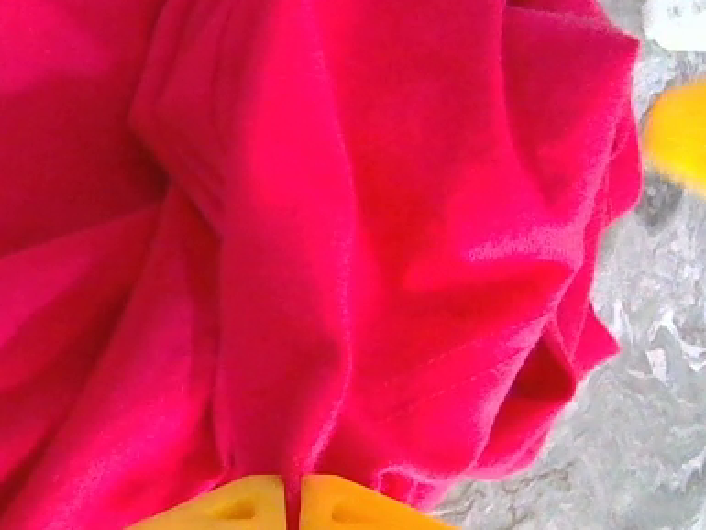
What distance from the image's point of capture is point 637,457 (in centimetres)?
43.3

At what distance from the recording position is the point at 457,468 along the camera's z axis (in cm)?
14.6

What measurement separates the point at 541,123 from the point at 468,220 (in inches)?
1.15

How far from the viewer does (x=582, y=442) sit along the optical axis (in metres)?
0.378

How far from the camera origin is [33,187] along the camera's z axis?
15.1cm

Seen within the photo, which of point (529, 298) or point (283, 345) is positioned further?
point (529, 298)

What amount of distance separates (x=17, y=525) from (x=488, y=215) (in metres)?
0.111

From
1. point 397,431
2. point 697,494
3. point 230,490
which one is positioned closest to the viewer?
point 230,490

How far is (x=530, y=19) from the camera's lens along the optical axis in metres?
0.161

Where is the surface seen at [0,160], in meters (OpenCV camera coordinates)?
(-0.075, -0.022, 0.146)

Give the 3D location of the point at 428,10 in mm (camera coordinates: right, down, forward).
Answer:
(16, -55, 156)

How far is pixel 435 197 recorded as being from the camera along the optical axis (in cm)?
14.7

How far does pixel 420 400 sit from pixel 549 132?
0.203 ft

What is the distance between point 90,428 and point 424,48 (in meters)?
0.106

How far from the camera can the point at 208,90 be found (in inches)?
5.91

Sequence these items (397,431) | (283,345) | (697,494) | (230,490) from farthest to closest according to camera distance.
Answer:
1. (697,494)
2. (397,431)
3. (283,345)
4. (230,490)

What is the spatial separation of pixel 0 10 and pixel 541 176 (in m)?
0.121

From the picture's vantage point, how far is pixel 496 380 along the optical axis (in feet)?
0.491

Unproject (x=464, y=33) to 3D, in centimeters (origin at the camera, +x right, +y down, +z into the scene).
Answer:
(2.3, -4.9, 15.4)

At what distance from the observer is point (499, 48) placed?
15.3 centimetres

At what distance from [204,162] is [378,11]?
0.050 meters

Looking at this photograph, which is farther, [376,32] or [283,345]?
[376,32]

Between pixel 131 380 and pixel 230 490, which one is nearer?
pixel 230 490
